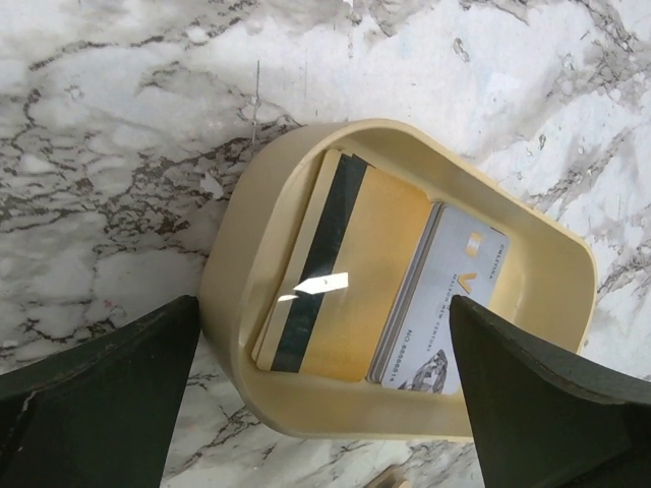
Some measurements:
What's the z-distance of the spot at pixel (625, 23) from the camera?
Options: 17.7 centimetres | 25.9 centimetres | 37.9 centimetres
25.9 centimetres
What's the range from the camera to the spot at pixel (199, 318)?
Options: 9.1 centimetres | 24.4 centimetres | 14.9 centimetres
14.9 centimetres
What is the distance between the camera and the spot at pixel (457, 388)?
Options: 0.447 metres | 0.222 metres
0.222 metres
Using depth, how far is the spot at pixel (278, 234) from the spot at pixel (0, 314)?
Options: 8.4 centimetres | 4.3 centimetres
8.4 centimetres
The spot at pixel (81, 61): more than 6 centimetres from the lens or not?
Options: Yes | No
Yes
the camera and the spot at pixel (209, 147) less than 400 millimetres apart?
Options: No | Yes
Yes
